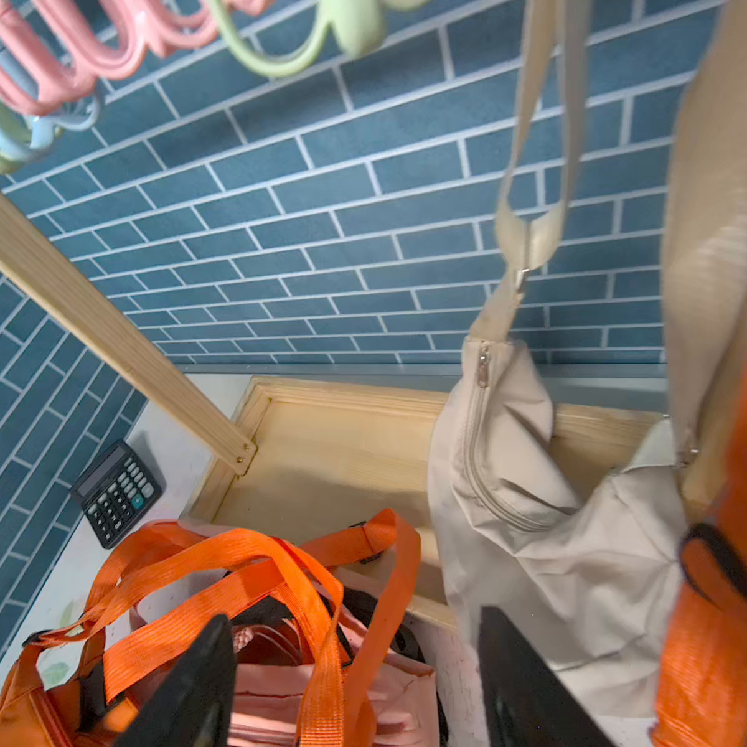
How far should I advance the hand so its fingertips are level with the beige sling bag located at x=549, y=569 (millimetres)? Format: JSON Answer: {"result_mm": 178}
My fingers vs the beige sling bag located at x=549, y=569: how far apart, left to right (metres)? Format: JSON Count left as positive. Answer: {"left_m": -0.161}
